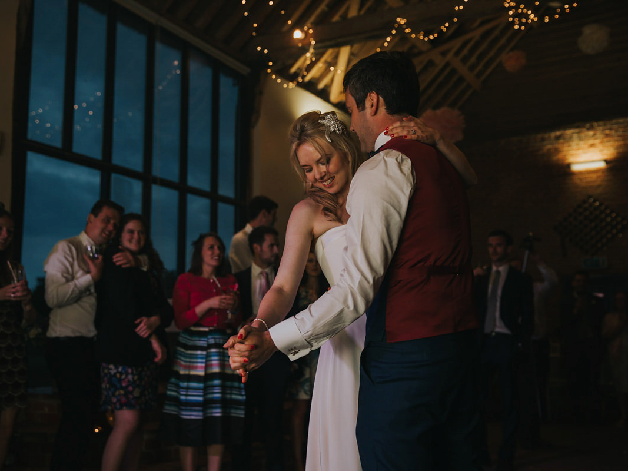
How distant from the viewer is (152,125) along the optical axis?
627 centimetres

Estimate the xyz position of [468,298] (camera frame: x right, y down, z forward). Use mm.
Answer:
(342, 140, 1292)

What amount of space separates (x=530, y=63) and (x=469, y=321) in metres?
9.88

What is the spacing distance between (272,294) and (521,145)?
31.8 feet

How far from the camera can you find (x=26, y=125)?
4.70 metres

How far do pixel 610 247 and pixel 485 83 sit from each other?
3615 millimetres

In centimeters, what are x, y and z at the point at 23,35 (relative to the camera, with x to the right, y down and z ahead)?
(-228, -157, 460)

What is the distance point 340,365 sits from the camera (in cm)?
169

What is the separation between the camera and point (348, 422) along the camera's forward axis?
1.64 meters

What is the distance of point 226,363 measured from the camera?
3432 millimetres

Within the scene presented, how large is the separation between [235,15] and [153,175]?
7.43 feet

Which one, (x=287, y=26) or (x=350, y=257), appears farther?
(x=287, y=26)

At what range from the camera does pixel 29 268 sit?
465cm

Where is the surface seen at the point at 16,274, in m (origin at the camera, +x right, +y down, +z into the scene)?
(-1.55, 0.20, 3.05)

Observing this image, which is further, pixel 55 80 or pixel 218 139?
pixel 218 139

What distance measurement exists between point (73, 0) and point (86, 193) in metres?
1.74

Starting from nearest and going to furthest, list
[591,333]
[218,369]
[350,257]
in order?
1. [350,257]
2. [218,369]
3. [591,333]

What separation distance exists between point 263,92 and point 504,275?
4.44 m

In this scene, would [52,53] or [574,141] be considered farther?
[574,141]

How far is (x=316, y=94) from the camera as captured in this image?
8.95 metres

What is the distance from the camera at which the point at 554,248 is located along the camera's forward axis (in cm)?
973

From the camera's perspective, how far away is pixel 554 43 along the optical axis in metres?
9.65

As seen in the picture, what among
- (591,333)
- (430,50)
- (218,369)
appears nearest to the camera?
(218,369)
